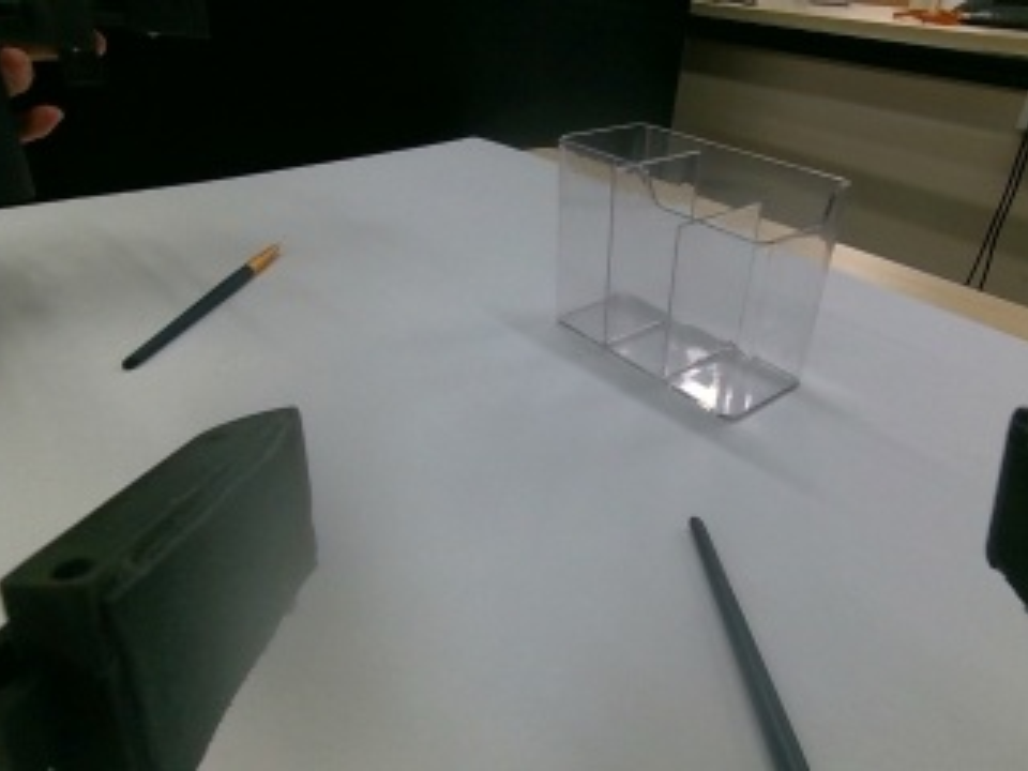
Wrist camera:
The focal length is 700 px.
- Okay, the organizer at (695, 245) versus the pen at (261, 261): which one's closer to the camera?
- The organizer.
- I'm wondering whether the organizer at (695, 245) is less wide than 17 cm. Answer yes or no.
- Yes.
